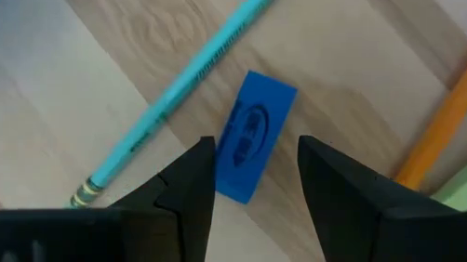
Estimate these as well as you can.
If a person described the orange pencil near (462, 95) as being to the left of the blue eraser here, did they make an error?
yes
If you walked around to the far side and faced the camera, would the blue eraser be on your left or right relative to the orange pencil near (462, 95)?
right
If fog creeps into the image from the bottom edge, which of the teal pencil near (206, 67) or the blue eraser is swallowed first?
the blue eraser
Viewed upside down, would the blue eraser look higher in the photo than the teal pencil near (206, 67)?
yes
